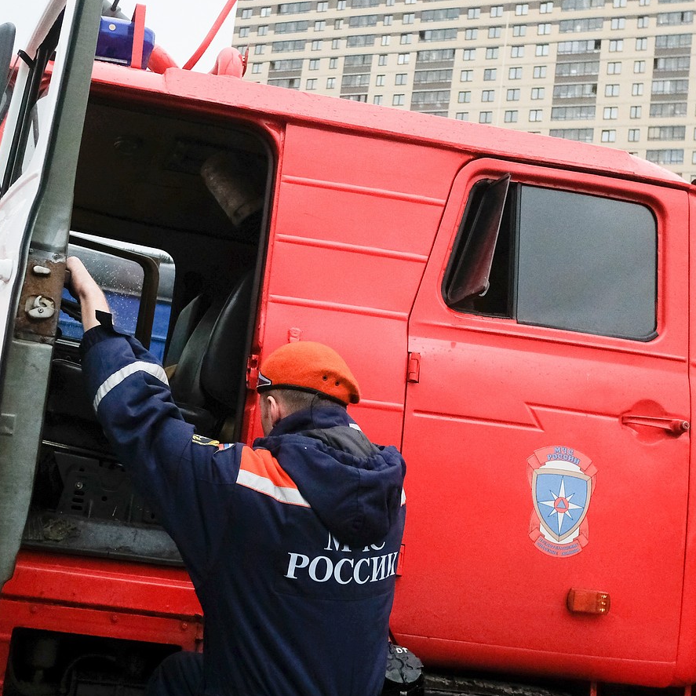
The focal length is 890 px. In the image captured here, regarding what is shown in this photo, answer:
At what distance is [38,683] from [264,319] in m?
1.26

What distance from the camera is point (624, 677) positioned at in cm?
282

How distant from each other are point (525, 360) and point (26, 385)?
1.49 meters

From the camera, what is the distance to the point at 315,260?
8.85 feet

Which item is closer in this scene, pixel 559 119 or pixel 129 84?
pixel 129 84

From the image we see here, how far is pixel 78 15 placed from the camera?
2105 mm

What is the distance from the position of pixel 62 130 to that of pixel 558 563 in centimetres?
188

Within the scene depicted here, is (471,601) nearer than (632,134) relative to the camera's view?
Yes

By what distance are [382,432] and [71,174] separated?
1.15 meters

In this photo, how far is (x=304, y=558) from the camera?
2.01 metres

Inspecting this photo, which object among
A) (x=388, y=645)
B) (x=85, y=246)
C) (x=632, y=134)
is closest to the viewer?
(x=388, y=645)

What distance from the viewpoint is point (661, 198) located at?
3.00m

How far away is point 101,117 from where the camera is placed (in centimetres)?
316

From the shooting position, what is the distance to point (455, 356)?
2.75 meters

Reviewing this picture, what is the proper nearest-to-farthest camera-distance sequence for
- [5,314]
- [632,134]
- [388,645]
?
[5,314], [388,645], [632,134]

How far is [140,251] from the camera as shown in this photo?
429 cm

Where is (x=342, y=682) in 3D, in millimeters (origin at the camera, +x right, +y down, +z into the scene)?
(-13, 758, 2066)

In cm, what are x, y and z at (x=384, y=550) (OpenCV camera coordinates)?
(9, 48, 215)

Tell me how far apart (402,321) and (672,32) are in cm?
8285

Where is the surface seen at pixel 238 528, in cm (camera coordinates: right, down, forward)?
(-24, 40, 201)

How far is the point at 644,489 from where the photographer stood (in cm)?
281

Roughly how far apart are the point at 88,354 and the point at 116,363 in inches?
3.4

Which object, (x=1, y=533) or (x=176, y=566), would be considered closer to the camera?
(x=1, y=533)
